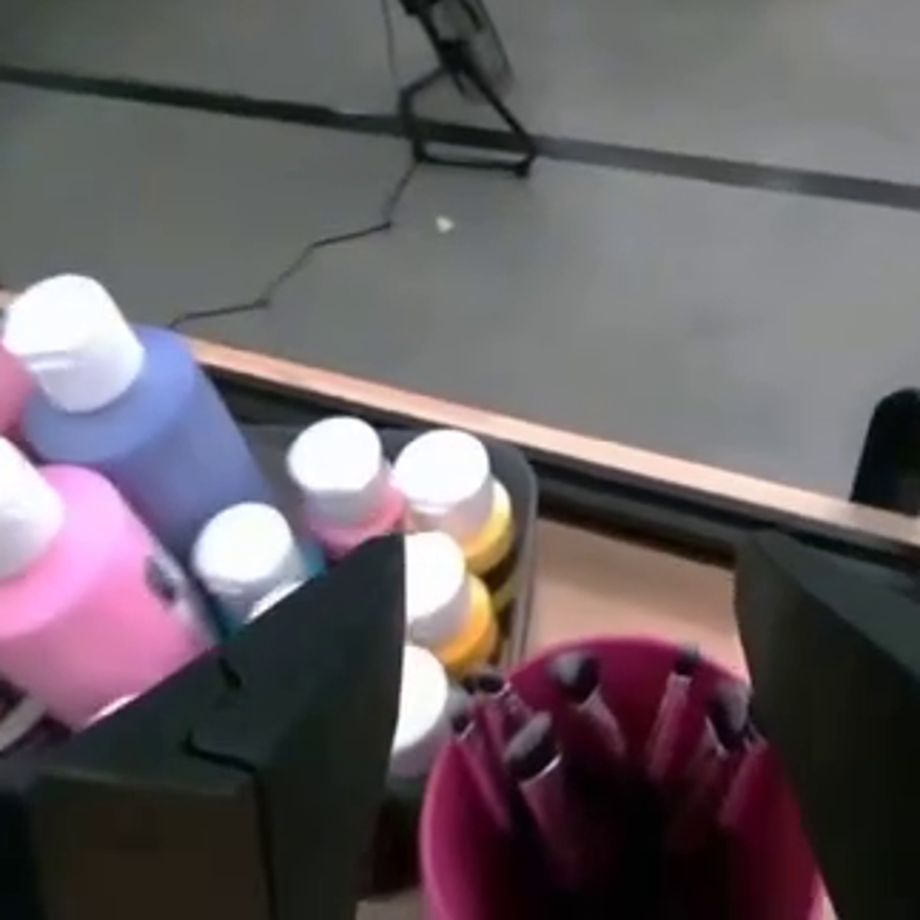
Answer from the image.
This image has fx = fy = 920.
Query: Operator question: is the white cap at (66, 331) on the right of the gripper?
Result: Nope
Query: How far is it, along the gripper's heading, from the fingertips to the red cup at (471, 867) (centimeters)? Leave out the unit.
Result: 4.9
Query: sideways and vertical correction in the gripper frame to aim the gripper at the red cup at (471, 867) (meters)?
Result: 0.017 left, 0.101 down
